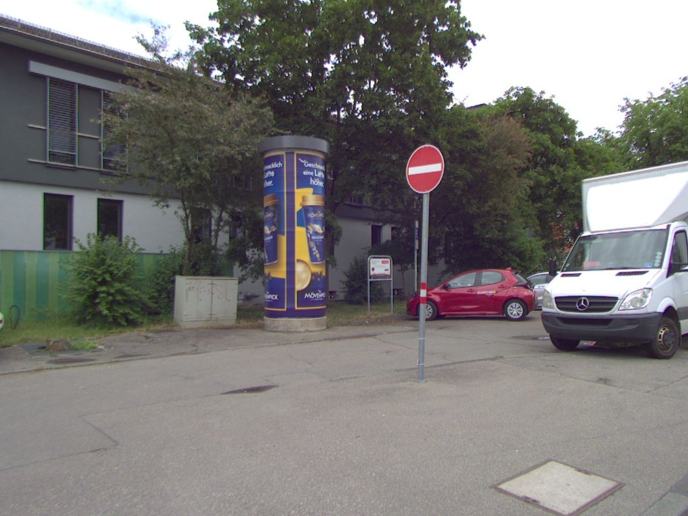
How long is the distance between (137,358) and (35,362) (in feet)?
4.84

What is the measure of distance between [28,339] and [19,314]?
4.49 feet

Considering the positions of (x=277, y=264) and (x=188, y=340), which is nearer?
(x=188, y=340)

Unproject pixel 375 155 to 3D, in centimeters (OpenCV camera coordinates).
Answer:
(94, -294, 1550)

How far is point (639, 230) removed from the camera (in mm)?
9364

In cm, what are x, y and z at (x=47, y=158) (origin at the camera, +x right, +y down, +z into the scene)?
(-855, -277, 1510)

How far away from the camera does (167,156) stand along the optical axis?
1108 centimetres

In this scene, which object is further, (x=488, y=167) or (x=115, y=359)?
(x=488, y=167)

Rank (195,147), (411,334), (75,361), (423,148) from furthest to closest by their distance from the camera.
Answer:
1. (195,147)
2. (411,334)
3. (75,361)
4. (423,148)

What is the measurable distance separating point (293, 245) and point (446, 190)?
28.3 ft

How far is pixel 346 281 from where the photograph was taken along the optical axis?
20505mm

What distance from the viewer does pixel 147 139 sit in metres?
11.7

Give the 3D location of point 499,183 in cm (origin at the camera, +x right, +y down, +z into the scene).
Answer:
(631, -289, 2103)

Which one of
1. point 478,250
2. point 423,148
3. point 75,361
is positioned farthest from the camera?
point 478,250

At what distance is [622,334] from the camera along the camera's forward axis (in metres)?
8.25

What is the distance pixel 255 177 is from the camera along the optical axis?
12598 millimetres

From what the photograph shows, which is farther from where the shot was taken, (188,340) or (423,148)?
(188,340)

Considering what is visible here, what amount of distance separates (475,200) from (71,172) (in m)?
13.3

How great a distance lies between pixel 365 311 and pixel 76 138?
10209mm

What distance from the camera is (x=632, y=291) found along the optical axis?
817cm

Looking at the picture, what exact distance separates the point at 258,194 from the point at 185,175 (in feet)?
9.64

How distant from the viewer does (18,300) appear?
40.3 ft

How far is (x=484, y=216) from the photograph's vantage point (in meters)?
19.1
